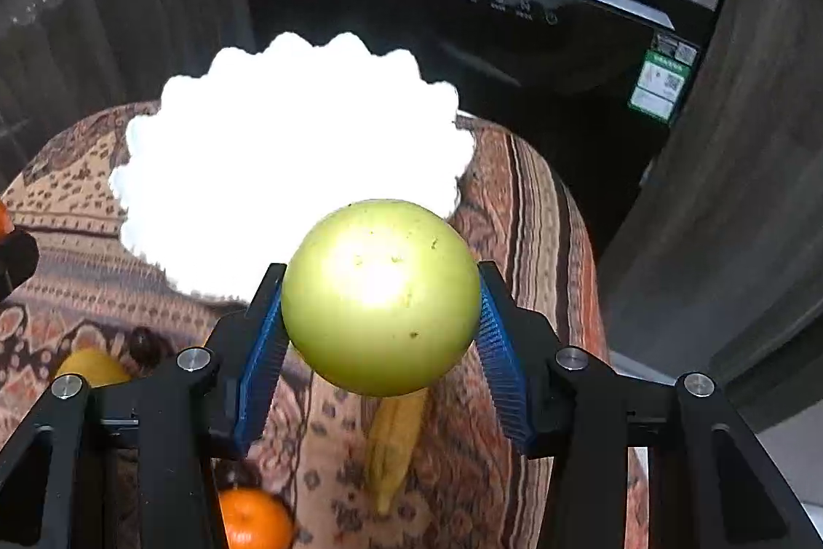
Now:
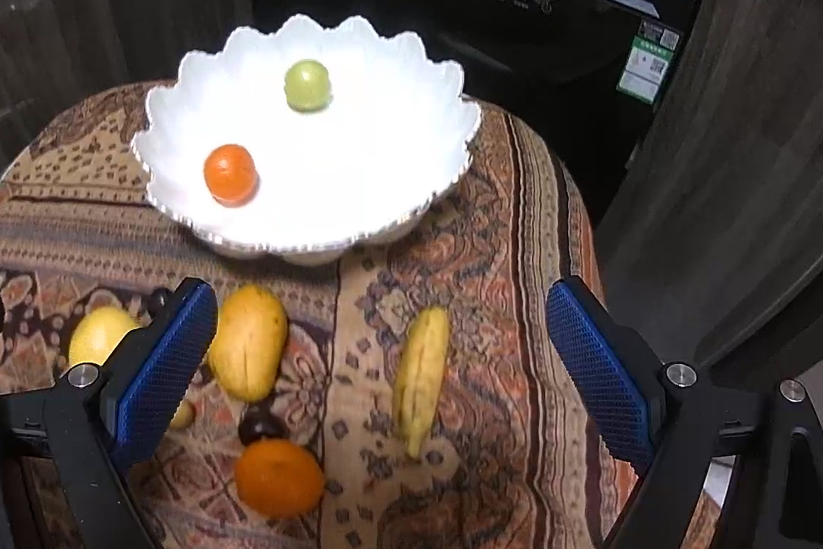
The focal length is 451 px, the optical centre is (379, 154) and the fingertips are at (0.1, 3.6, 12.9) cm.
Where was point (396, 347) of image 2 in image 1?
[374, 398]
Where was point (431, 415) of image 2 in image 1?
[402, 472]
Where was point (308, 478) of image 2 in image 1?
[278, 527]
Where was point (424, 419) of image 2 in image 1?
[395, 477]
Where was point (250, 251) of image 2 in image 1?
[218, 301]
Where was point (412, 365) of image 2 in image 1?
[385, 422]
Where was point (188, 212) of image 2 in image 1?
[161, 256]
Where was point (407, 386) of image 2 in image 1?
[379, 443]
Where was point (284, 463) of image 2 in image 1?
[255, 513]
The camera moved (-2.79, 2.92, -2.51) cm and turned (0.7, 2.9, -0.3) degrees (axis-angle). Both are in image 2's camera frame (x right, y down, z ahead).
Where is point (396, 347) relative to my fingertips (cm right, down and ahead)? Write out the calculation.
Match in image 1: (374, 398)
Lens distortion: too large to triangulate
Depth ≈ 28.0 cm
Right of the camera ≈ 1.2 cm
Down from the camera ≈ 12.8 cm
From the fingertips = (right, down, depth) - fingertips = (1.2, 12.8, 28.0) - (0.1, 3.6, 12.9) = (1.1, 9.2, 15.1) cm
Between the fingers? no
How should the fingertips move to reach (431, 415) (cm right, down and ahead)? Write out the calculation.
Match in image 1: (402, 472)
Lens distortion: too large to triangulate
Depth ≈ 22.4 cm
Right of the camera ≈ 2.9 cm
Down from the camera ≈ 14.8 cm
From the fingertips = (right, down, depth) - fingertips = (2.9, 14.8, 22.4) - (0.1, 3.6, 12.9) = (2.8, 11.2, 9.5) cm
Between the fingers? no
